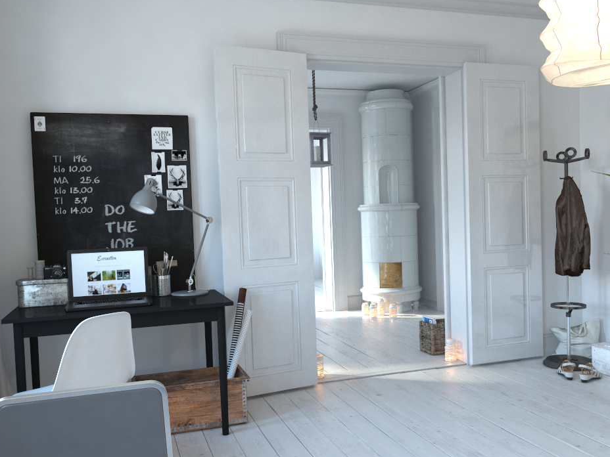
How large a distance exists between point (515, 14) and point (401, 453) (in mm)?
3536

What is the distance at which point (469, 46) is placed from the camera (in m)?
4.52

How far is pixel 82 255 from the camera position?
3345mm

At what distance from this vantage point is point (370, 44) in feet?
14.0

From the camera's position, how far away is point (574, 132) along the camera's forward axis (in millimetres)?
4885

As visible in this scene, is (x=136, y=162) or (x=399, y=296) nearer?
(x=136, y=162)

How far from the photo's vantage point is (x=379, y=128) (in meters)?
7.11

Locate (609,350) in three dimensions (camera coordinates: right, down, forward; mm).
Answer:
(2172, 872, 4143)

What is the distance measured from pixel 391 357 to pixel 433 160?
10.2 ft

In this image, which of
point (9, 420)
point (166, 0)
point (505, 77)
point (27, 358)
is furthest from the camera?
point (505, 77)

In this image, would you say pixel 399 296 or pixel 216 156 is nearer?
pixel 216 156

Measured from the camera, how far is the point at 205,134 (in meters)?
3.94

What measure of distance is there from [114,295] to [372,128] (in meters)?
4.53

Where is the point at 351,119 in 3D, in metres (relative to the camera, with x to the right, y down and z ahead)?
(0.60, -1.40, 7.53)

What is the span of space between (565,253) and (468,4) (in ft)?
6.61

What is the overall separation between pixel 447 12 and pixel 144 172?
2598 mm

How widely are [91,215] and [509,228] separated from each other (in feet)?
10.2

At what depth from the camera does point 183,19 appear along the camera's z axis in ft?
12.8

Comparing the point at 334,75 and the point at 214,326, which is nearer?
the point at 214,326

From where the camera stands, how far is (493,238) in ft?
14.9

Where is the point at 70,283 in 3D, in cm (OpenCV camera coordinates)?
(-134, 32, 332)

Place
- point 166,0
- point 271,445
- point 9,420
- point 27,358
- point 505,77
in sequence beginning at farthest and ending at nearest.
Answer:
point 505,77 > point 166,0 > point 27,358 > point 271,445 > point 9,420

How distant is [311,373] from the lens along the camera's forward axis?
161 inches
